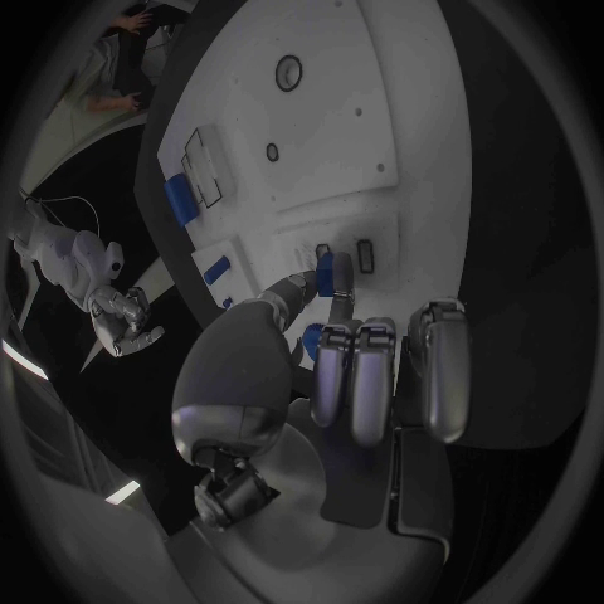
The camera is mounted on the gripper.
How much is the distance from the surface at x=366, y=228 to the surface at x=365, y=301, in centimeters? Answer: 6.4cm
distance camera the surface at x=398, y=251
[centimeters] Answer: 11.0cm
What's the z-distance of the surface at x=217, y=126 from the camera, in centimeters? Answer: 12.8cm
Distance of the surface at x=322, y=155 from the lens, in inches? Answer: 3.9in
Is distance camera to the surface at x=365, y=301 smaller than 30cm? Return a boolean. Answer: True
